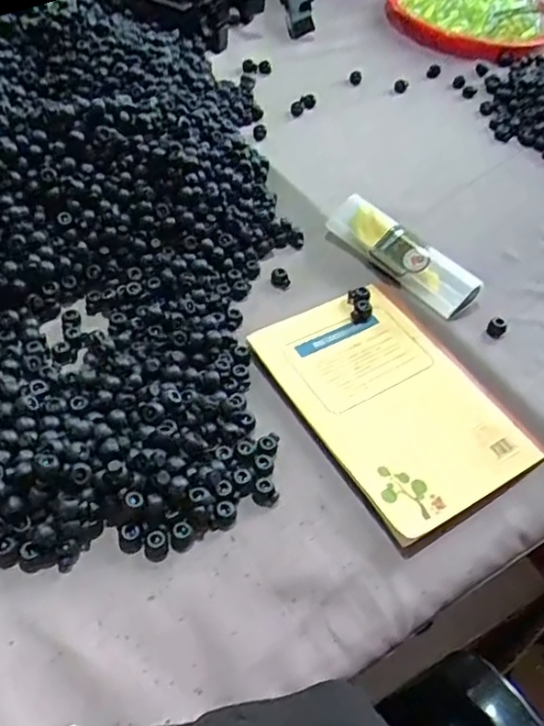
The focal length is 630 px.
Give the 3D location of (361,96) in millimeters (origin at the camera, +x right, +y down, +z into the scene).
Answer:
(115, -340, 803)

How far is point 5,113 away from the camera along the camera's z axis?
1.828 ft

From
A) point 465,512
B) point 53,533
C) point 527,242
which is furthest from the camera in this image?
point 527,242

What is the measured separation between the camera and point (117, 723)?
0.341m

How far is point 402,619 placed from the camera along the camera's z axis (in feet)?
1.300

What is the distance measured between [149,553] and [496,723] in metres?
0.243

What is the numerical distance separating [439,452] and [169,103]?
0.434 metres

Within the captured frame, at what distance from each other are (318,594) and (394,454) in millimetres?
115

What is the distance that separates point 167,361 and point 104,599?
17.6 centimetres

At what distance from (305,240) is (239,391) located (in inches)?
7.94

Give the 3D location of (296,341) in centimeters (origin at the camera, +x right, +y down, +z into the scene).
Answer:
(2.0, -1.8, 52.0)

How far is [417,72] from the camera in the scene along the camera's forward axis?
849 mm

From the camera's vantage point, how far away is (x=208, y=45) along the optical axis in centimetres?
84.5

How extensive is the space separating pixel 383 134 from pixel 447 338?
335mm

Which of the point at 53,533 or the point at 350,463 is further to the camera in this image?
the point at 350,463

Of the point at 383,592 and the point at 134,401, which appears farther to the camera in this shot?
the point at 134,401

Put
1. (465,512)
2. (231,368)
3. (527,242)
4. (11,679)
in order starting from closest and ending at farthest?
(11,679)
(465,512)
(231,368)
(527,242)

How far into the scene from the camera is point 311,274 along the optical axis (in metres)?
0.591

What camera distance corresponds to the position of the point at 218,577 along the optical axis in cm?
40.2

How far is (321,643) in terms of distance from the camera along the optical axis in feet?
1.255

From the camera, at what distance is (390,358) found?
0.521 metres

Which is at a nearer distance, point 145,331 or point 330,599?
point 330,599

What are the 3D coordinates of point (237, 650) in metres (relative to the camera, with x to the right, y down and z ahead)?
(-0.021, 0.171, 0.373)
